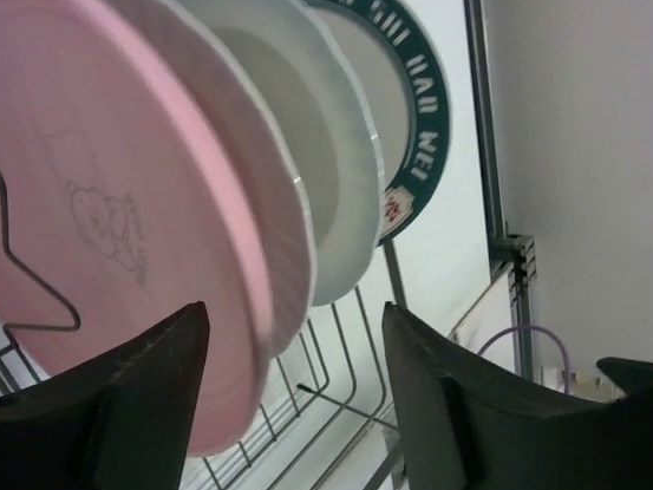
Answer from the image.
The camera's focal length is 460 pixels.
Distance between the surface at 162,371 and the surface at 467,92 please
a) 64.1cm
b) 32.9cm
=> a
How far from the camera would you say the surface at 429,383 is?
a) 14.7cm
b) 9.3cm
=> b
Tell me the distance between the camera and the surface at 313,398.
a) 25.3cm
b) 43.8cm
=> b
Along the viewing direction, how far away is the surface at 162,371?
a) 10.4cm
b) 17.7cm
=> a
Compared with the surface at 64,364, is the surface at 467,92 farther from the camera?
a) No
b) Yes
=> b
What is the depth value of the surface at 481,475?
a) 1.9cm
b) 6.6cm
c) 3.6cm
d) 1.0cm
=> b
